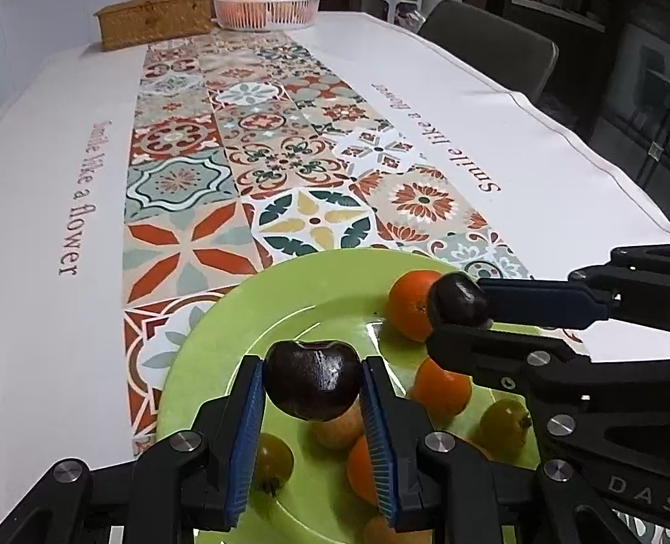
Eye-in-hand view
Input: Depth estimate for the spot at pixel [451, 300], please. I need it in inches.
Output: Roughly 5.6 inches from the viewpoint.
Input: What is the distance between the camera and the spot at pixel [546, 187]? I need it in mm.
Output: Around 381 millimetres.
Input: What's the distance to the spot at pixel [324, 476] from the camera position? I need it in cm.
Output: Roughly 17.4 centimetres.
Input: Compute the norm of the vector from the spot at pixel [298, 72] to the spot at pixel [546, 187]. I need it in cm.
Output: Close to 39.2 centimetres.
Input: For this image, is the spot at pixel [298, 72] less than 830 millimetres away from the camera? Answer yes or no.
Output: Yes.
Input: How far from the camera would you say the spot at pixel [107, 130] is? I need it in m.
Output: Estimated at 0.407 metres.
